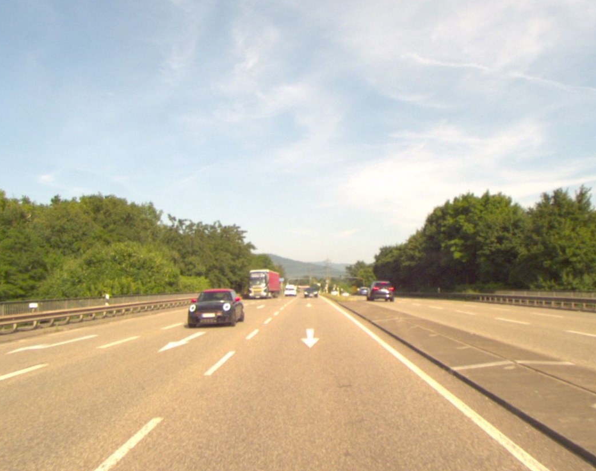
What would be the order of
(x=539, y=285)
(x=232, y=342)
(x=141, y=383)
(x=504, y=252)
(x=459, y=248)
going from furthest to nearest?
(x=459, y=248) > (x=504, y=252) > (x=539, y=285) > (x=232, y=342) > (x=141, y=383)

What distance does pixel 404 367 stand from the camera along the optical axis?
9.51 metres

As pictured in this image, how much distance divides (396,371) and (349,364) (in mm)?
1227

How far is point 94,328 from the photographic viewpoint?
21.3 meters

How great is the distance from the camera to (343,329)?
17615 millimetres

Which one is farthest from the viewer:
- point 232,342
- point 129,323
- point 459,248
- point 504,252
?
point 459,248

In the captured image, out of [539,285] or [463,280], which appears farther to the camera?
[463,280]

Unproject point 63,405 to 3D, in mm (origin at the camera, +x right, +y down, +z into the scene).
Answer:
(-3385, 2464, 7344)

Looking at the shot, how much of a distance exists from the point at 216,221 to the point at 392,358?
71186 millimetres

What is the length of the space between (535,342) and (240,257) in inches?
2548

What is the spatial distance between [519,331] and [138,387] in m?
11.8

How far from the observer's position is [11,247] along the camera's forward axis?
5379cm

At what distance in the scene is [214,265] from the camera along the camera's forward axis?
7095 cm

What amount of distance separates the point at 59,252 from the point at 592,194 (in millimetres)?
60687

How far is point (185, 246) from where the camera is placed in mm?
67443

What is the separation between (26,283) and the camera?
51.0 metres

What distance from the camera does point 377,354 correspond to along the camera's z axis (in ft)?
37.1

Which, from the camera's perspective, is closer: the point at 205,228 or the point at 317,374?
the point at 317,374

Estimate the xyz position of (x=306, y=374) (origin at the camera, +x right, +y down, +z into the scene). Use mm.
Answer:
(148, 2501, 9076)

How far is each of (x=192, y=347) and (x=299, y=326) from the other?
6211 mm

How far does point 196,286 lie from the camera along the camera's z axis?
181 ft

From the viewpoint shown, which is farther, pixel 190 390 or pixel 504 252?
pixel 504 252

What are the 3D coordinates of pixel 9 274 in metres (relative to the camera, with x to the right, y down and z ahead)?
(-28.42, 3.98, 51.34)
